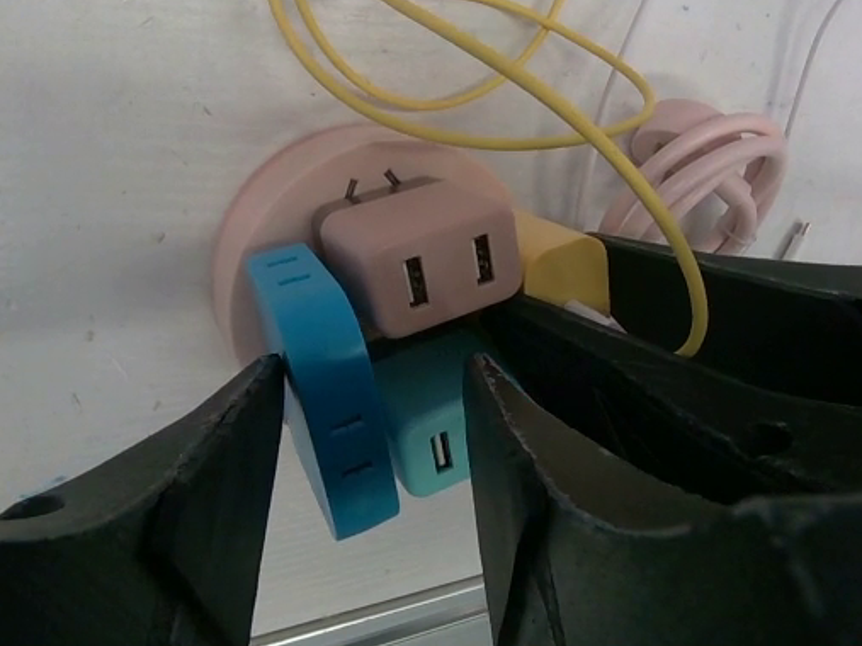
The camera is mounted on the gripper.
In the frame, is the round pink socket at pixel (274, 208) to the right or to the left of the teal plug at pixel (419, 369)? left
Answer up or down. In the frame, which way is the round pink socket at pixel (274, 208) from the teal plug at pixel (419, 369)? up
